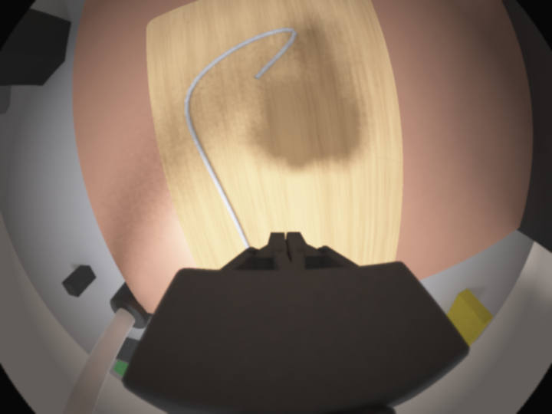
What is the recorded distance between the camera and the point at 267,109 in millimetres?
181

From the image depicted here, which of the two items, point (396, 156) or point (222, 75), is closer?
point (222, 75)

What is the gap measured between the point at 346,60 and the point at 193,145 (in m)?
0.19

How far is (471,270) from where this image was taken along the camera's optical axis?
3.664 feet

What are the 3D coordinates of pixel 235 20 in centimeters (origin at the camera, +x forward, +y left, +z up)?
(14.2, 4.4, 20.3)

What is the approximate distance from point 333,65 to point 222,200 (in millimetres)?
192

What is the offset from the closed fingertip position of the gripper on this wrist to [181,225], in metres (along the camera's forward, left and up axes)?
(0.090, 0.123, -0.001)

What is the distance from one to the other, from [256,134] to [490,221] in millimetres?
490

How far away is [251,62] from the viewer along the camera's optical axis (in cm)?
16.3

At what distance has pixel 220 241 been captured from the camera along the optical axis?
231 mm

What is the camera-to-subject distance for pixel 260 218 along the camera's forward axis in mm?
221

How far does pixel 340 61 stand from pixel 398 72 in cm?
7.6

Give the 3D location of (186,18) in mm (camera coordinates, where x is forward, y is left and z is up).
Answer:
(136, 103, 217)

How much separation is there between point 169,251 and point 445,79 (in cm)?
45.4

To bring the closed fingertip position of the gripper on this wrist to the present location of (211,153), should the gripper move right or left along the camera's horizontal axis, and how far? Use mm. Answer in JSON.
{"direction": "left", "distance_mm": 75}

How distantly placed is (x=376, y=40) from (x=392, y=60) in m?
0.03

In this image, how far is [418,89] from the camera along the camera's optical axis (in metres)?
0.17

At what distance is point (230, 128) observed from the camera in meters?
0.19

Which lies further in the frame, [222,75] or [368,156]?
[368,156]

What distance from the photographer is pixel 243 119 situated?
0.605 feet

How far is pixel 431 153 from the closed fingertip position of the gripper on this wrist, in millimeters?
228

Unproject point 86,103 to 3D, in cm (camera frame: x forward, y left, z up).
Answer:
(15.8, 27.1, 14.7)

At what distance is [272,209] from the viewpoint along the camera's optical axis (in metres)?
0.22

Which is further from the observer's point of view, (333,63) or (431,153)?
(431,153)
